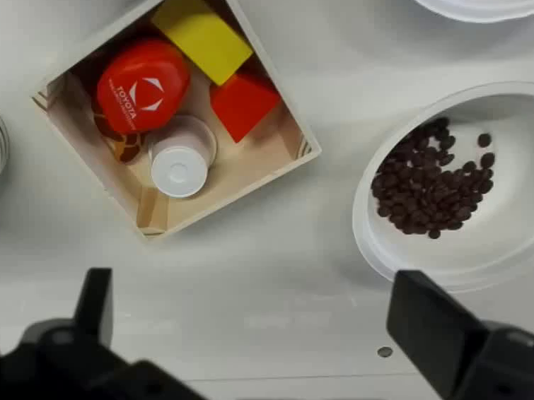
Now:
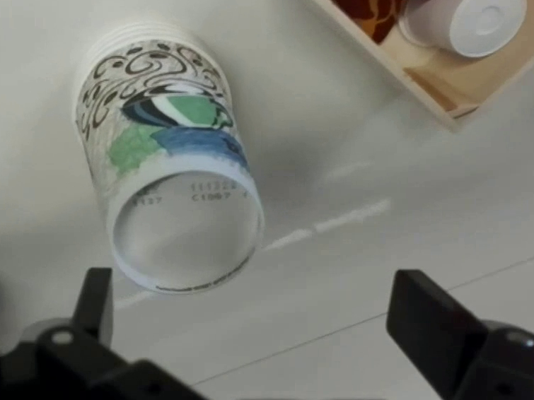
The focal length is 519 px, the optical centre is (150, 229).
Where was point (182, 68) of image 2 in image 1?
out of view
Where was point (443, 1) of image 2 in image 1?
[156, 148]
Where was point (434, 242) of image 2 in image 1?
[177, 335]
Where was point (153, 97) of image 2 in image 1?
out of view
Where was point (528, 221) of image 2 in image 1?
[255, 344]
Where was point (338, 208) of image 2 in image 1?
hidden
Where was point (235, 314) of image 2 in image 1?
[4, 338]
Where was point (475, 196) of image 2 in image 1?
[211, 308]
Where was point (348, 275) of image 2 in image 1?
hidden
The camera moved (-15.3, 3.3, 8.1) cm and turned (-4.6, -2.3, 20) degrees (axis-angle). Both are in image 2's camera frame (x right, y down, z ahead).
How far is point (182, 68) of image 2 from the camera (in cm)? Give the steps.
Same point in image 1: out of view, so can't triangulate
Estimated depth ≈ 24.0 cm
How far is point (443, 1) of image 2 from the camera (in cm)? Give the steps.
Same point in image 1: (156, 148)
Lens distortion: small
With the camera's turn undone = (156, 148) rotated by (4.6, 2.3, -20) degrees = (141, 105)
Disparity in x = 141 - 443 = -302 px
Pixels from centre = 141 - 150 = -9 px
Depth = (focal length * move right - pixels from centre * move ahead) / disparity = (519 * (-15.3) - (-9) * 8.1) / (-302) = (-7940.7 - (-72.9)) / (-302) = -7867.8 / (-302) = 26.1 cm
